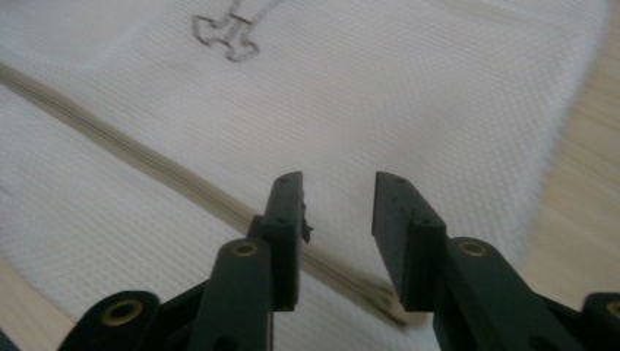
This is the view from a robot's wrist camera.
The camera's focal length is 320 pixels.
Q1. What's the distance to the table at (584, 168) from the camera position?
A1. 15.7 centimeters.

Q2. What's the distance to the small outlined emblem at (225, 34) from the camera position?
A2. 20.7 centimeters.

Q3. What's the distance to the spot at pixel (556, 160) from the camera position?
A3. 16.0 centimeters.

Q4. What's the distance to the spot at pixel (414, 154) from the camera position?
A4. 16.9 centimeters.

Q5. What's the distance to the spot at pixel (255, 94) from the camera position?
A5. 19.1 centimeters.

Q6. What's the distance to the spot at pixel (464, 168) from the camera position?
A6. 16.3 centimeters.

